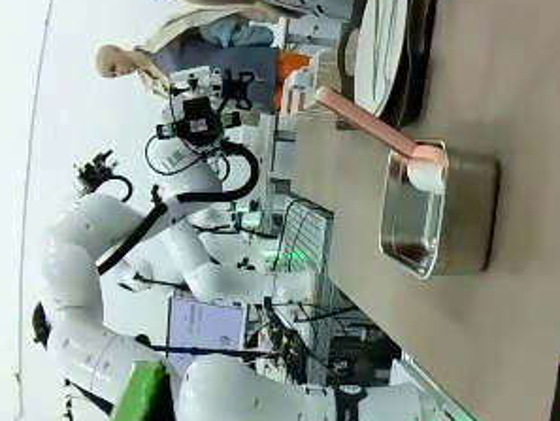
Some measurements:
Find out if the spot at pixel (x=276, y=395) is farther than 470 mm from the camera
Yes
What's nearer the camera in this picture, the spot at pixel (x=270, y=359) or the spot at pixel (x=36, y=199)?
spot at pixel (x=270, y=359)
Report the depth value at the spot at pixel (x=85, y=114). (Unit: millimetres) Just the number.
4972
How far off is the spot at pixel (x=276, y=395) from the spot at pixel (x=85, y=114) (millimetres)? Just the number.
4316
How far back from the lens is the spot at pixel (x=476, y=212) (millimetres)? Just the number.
578
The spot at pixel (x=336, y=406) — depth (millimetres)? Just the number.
1057
